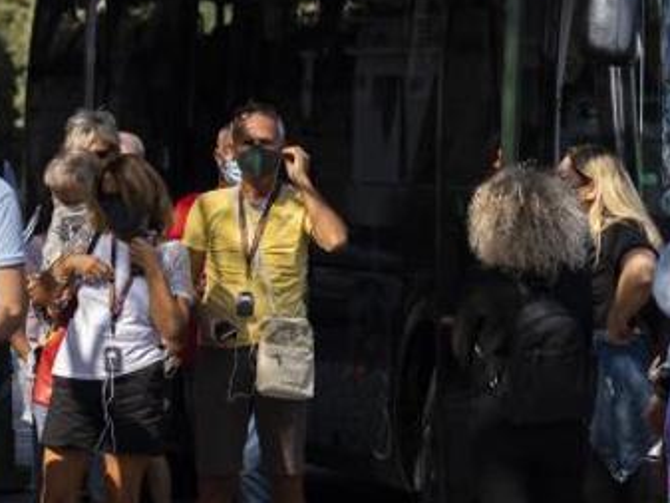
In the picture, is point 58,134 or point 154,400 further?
point 58,134

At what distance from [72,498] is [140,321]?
0.69m

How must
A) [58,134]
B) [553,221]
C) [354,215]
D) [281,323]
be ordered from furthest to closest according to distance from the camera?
[58,134] → [354,215] → [281,323] → [553,221]

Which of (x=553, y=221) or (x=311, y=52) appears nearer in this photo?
(x=553, y=221)

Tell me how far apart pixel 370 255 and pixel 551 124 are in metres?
2.21

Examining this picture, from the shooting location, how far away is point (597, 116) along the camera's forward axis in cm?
1265

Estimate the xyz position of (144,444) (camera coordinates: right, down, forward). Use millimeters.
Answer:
(-674, 682, 11598)

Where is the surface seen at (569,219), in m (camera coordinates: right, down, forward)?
(0.75, -0.10, 10.37)

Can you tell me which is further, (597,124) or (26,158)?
(26,158)

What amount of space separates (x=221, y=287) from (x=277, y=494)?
818mm

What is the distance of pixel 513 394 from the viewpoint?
1023 cm

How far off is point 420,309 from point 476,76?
1.07 metres

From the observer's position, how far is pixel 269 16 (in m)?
16.9

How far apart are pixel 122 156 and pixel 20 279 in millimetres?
1995

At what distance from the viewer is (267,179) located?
12283mm

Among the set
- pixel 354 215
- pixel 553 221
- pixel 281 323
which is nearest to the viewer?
pixel 553 221

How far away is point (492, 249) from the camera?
10372 mm

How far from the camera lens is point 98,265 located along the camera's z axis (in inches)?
456

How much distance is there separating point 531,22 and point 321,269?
8.61 feet

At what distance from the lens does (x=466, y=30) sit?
46.8ft

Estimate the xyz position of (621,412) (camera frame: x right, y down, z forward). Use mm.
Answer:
(1000, 563, 11372)

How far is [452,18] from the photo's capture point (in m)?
14.4

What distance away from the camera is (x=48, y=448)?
1163 cm
